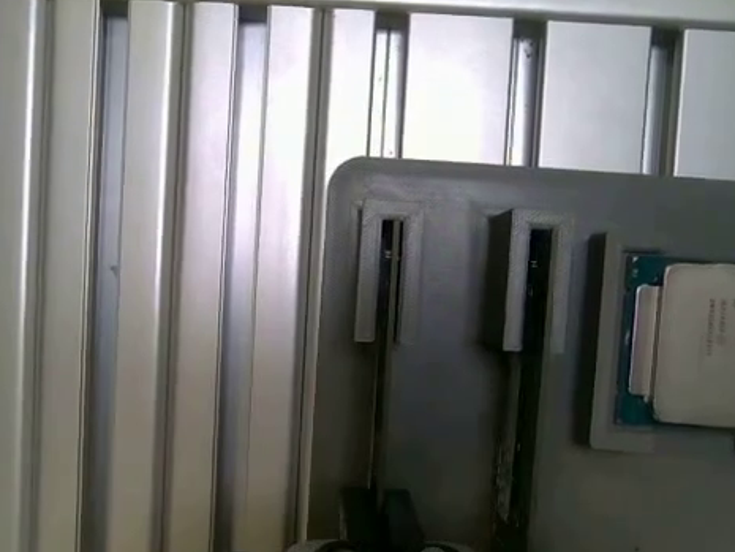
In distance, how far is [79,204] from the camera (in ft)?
0.58

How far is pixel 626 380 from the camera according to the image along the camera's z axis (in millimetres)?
163

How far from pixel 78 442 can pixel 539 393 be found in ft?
0.43

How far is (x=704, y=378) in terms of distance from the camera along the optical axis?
16.2 centimetres

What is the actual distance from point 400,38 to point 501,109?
0.04 meters

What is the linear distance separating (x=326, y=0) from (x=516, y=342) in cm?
11.1

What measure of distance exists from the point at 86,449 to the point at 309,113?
119mm

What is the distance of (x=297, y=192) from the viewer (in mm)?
181

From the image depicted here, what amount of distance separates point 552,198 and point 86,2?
0.14 metres

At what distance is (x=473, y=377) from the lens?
17.1cm

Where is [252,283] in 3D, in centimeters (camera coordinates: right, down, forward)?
(-3.4, 0.2, 18.1)

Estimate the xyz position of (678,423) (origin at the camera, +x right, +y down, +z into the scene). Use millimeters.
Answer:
(80, 38, 163)

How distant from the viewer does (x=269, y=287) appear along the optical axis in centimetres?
18.0

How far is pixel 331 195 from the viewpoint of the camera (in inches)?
6.77

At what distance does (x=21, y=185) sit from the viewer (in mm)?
176

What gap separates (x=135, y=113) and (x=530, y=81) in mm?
115

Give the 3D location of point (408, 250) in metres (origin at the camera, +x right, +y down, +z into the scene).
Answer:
(0.010, -0.006, 0.158)

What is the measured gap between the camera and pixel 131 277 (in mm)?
178
